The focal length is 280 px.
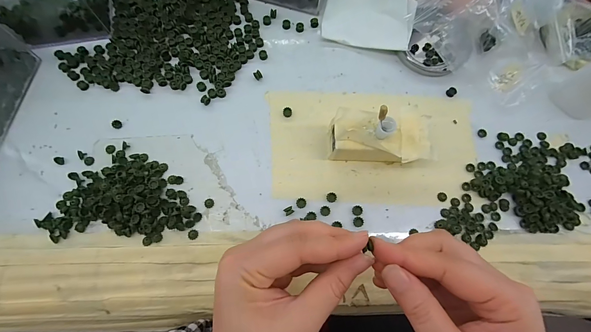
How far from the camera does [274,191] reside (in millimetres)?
255

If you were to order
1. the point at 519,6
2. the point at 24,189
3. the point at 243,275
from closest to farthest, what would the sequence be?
the point at 243,275, the point at 24,189, the point at 519,6

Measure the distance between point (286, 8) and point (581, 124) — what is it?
32.0 cm

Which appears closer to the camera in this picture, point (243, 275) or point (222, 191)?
point (243, 275)

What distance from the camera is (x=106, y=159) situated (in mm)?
256

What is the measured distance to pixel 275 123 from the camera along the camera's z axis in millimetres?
271

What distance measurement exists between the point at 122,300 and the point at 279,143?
7.11 inches

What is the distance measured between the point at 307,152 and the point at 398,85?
0.119 metres

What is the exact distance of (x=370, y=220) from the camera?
0.250m

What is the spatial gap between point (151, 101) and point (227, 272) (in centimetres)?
19.5

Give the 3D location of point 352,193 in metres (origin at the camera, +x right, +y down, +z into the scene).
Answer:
(0.052, 0.025, 0.256)

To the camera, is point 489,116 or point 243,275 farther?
point 489,116

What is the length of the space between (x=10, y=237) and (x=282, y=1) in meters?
0.335

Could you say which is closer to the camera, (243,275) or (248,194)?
(243,275)

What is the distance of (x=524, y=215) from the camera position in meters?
0.250

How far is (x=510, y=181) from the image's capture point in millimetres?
256

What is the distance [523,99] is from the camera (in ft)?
0.903

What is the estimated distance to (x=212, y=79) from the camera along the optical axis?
27.7 centimetres

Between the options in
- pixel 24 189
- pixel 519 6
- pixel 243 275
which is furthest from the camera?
pixel 519 6

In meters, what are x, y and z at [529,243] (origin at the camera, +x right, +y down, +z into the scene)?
(0.203, 0.067, 0.245)

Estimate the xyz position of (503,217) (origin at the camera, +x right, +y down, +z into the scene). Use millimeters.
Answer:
(187, 46, 254)

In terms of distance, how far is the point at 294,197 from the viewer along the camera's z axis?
253mm

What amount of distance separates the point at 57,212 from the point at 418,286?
0.286 meters
